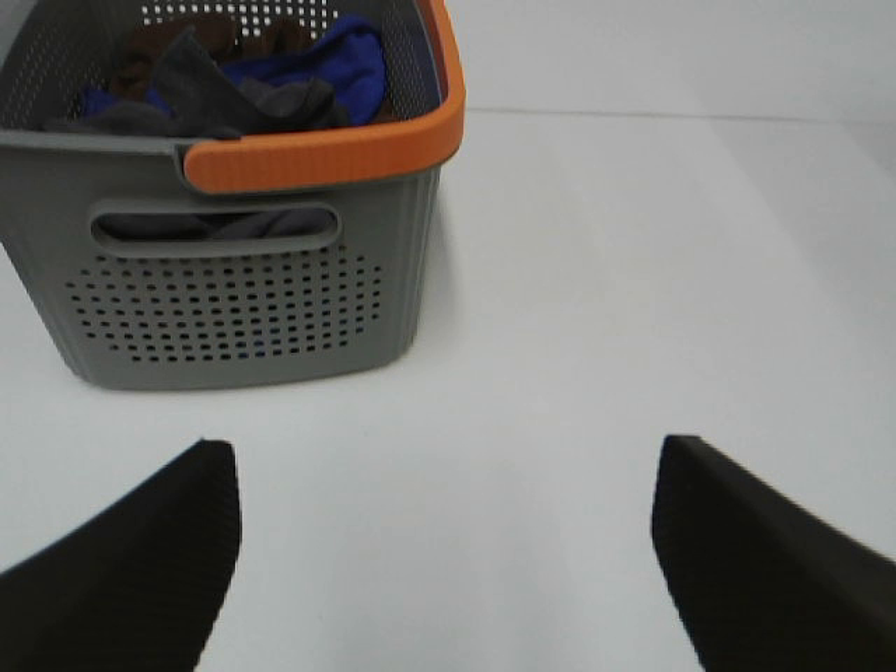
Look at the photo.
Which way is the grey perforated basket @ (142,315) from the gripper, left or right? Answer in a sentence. In the photo, the grey perforated basket is found to the left of the gripper.
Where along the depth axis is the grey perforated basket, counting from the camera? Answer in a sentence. By my estimate, the grey perforated basket is 392 millimeters from the camera.
